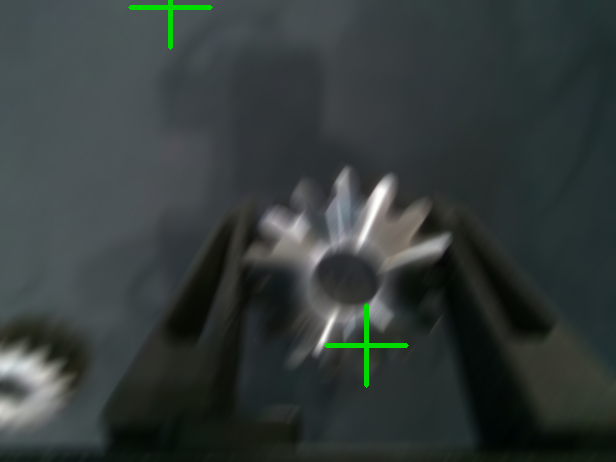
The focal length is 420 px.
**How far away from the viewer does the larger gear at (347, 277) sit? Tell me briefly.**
Depth: 10 cm.

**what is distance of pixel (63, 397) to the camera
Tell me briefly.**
Estimated at 17 cm.

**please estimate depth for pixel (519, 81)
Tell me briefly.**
The depth is 17 cm.

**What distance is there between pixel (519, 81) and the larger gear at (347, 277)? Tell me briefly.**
About 13 cm apart.

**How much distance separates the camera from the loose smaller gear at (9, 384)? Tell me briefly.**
16 cm or so.

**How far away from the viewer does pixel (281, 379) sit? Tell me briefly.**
It's roughly 21 cm from the lens.

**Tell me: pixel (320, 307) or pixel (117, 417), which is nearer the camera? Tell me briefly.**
Closer: pixel (117, 417)

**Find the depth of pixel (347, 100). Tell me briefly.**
The depth is 17 cm.

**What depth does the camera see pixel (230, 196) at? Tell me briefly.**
Close to 17 cm.

